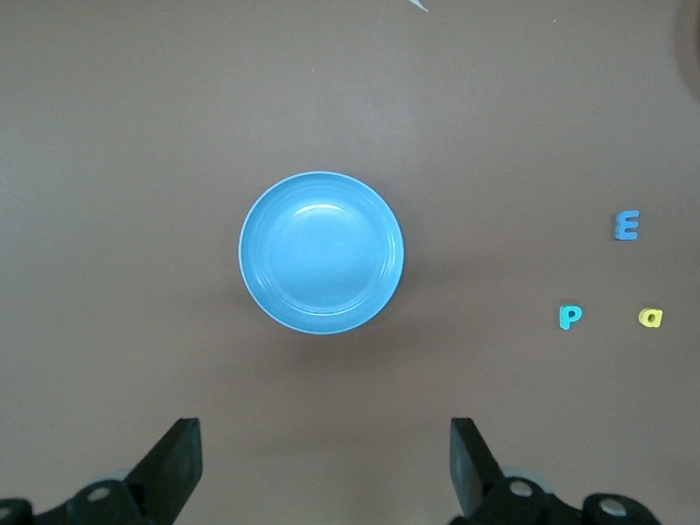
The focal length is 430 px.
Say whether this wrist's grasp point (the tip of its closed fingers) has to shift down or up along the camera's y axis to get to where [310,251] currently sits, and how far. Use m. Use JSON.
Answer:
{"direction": "up", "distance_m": 0.082}

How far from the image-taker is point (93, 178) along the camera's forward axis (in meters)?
0.51

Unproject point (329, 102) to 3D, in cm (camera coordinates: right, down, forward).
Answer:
(-2.8, -19.5, 49.8)

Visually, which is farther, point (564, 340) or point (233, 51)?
point (564, 340)

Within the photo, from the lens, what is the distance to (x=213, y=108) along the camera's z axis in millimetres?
498

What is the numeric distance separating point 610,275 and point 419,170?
11.14 inches

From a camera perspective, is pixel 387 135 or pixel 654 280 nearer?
pixel 387 135

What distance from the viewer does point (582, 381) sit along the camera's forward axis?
56.6cm

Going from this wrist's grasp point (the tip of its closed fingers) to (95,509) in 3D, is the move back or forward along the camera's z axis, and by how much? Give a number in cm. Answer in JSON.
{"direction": "back", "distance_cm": 6.7}

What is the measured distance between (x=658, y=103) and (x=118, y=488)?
0.64 m

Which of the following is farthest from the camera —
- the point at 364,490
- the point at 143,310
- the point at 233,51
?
the point at 364,490

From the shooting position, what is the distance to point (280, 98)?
49.7cm

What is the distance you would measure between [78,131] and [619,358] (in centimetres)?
74.2

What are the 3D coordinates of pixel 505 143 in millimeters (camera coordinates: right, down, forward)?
(184, -149, 510)

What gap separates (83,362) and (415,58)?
0.57 m

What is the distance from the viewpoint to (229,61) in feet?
1.60

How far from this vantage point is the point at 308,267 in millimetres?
528

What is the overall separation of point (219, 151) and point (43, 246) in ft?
0.83

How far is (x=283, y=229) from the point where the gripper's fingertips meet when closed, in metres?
0.38

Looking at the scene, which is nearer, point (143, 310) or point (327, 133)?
point (327, 133)

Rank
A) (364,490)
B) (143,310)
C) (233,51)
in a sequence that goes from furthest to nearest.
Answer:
(364,490)
(143,310)
(233,51)

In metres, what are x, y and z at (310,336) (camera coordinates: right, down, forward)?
(-0.056, 0.089, 0.549)

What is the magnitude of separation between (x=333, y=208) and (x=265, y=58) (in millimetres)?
189

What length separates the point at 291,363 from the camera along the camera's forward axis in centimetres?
55.5

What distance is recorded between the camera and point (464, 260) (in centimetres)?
53.5

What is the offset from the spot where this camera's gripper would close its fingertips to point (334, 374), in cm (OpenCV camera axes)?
(-1.5, 7.9, 39.5)

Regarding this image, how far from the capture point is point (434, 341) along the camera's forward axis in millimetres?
553
